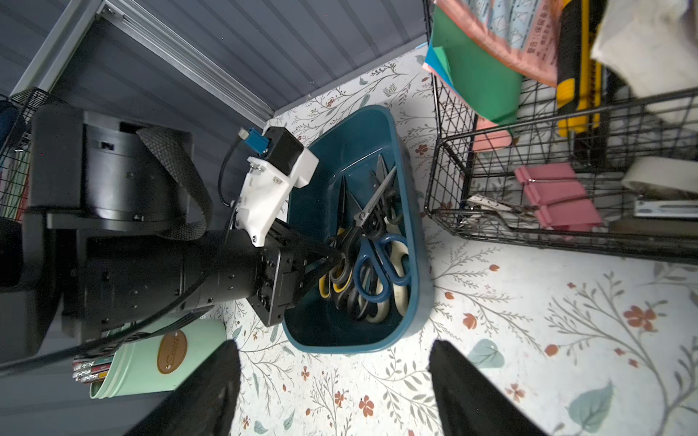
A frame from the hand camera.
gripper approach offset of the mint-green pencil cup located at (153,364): 6.4 inches
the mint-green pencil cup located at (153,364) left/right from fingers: Left: 10.7 inches
